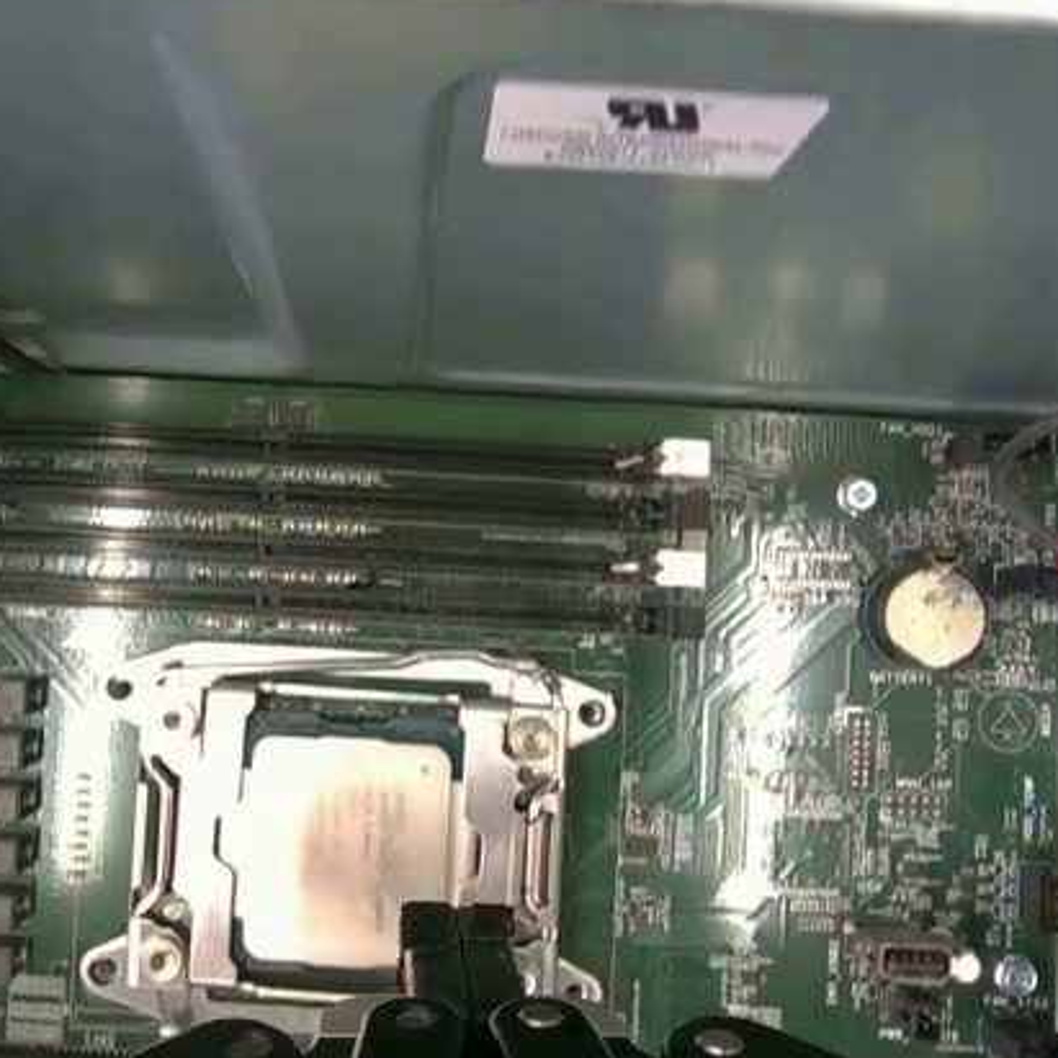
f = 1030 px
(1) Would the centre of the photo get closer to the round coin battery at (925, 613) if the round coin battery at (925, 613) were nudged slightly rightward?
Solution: no
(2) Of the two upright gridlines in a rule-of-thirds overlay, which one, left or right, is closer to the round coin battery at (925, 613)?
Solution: right
